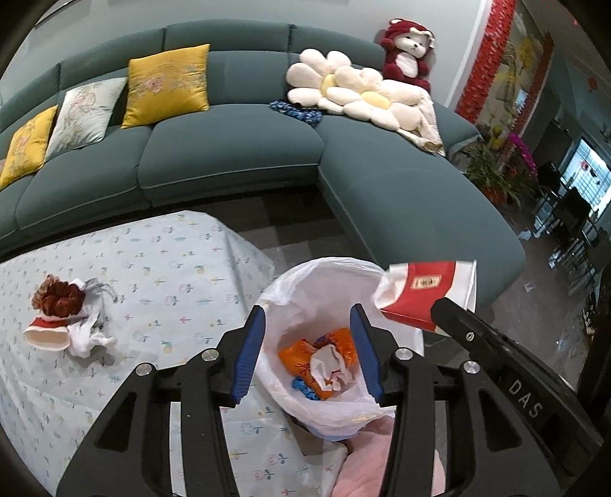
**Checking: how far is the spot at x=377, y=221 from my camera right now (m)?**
0.633m

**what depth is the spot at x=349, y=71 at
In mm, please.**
1046mm

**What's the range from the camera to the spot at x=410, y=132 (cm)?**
102.5cm

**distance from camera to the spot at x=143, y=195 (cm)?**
68.4cm

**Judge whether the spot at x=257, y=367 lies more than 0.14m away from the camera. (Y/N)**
Y

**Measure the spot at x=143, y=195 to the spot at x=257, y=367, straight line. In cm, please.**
76.0cm

